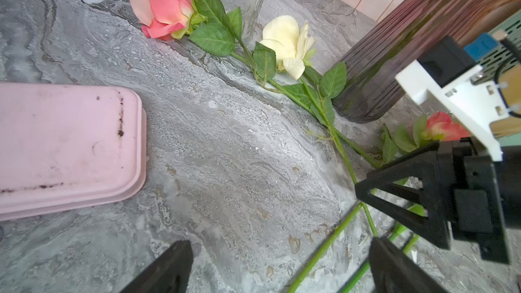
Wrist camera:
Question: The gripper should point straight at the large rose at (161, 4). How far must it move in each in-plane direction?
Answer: 116 mm left / 104 mm up

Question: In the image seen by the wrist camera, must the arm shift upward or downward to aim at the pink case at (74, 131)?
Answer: Up

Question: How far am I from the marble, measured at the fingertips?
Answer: About 117 mm

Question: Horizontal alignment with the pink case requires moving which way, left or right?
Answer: Left

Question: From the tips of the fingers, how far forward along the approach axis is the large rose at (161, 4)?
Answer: About 164 mm

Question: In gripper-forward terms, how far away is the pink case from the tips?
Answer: About 72 mm

